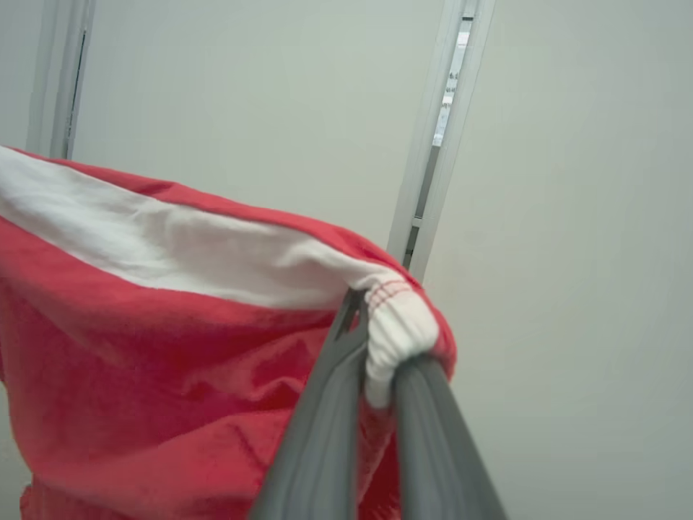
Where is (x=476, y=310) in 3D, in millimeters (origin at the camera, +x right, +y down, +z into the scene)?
(239, 93, 641)

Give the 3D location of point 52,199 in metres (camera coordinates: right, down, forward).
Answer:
(-0.151, -0.031, 0.188)

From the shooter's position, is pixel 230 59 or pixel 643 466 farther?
pixel 230 59

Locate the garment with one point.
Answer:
[142,347]

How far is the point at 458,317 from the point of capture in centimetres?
65.1

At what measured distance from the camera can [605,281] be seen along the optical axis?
1.848 ft

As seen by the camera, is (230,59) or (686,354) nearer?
(686,354)

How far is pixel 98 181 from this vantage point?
18.5cm

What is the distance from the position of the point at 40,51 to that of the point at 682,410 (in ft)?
4.379

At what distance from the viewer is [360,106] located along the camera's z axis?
64.4 cm

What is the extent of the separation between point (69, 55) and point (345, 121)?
0.606 m

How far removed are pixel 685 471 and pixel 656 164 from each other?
496 mm

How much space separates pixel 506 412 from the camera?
0.629 metres

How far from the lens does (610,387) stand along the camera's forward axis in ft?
1.859

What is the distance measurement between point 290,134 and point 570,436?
0.739m

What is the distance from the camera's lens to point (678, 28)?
19.74 inches

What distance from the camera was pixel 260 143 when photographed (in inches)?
27.76
